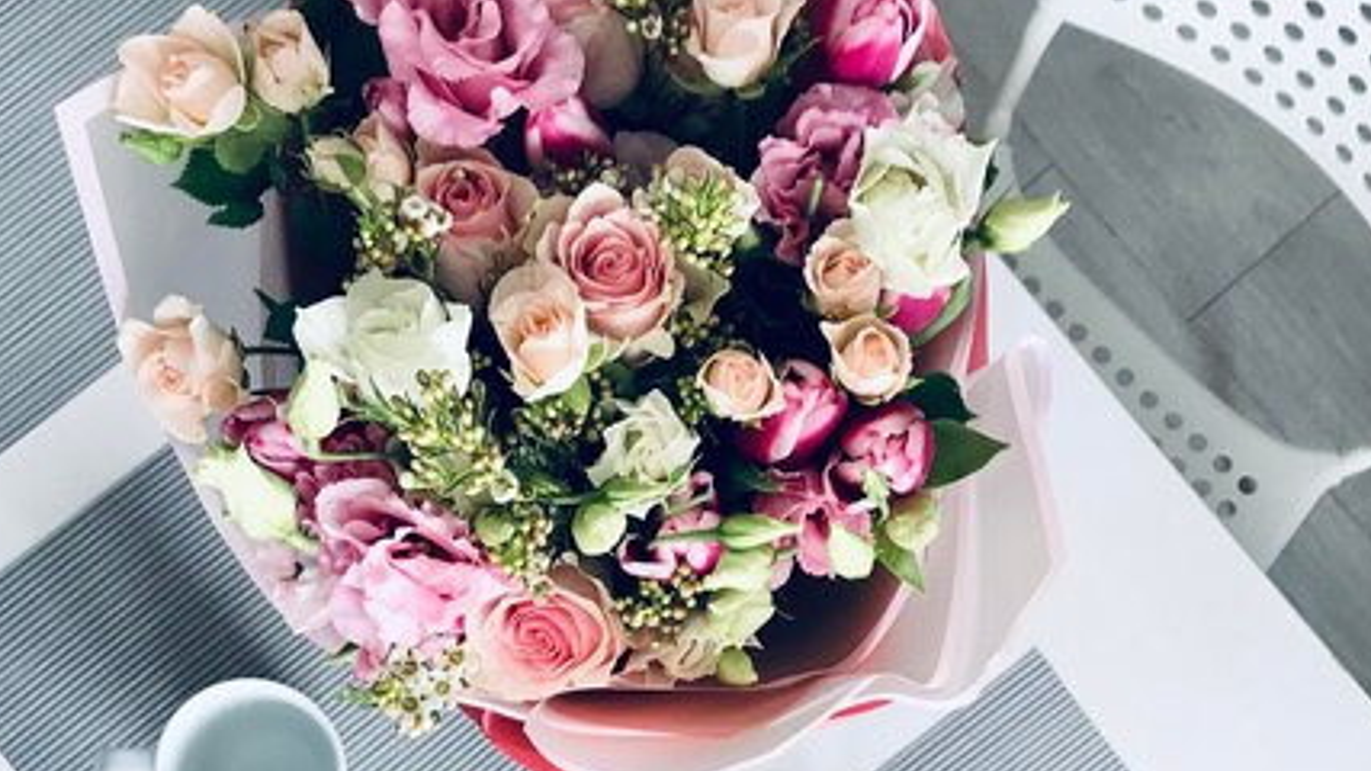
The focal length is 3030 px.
Between the bouquet of flowers and the white coffee cup, the one more in the foreground is the bouquet of flowers.
The distance of the white coffee cup at pixel (242, 769) from the bouquet of flowers at pixel (569, 290) is about 42 cm.
